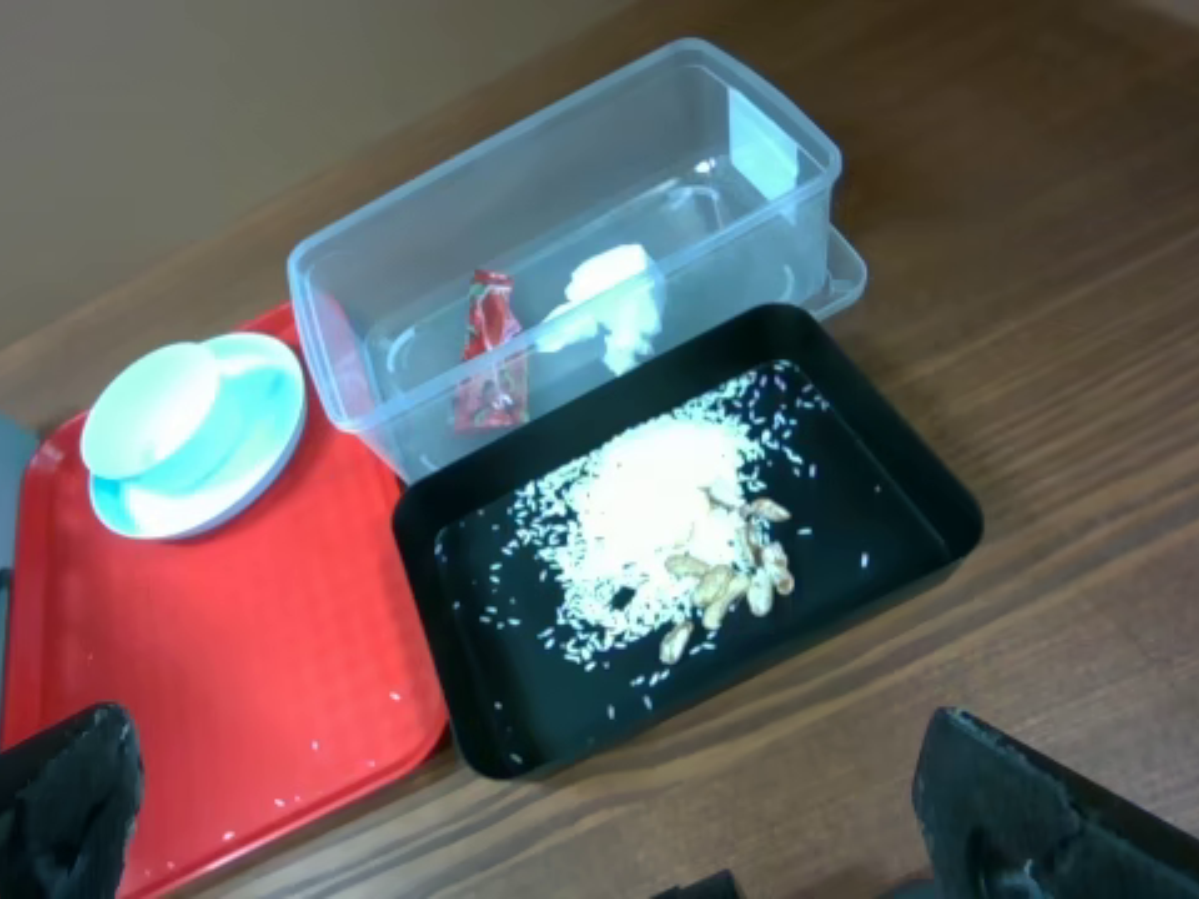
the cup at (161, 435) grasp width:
0.106 m
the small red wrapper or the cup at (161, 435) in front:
the small red wrapper
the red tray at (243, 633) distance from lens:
0.507 m
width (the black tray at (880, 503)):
0.181 m
